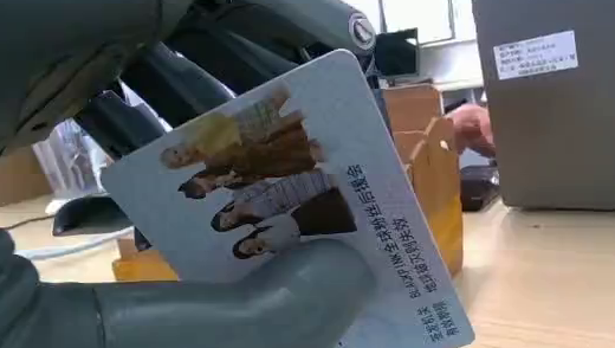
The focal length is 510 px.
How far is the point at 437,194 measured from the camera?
32.3cm

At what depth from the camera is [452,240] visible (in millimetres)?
344

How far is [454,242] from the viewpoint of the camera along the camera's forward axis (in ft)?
1.15

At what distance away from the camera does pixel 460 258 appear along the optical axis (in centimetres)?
36.0

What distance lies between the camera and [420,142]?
0.31 m

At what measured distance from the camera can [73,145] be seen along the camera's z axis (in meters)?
0.96
